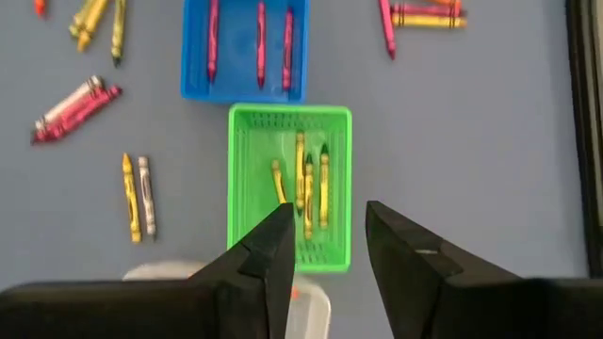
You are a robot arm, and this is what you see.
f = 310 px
In this image, the depth of the spot at pixel (373, 182) is roughly 34.4 cm.
In this image, the depth of the spot at pixel (97, 40) is roughly 31.8 cm.
In this image, the depth of the spot at pixel (113, 50) is roughly 31.2 cm.
In this image, the depth of the green tray at (289, 184) is roughly 33.3 cm.
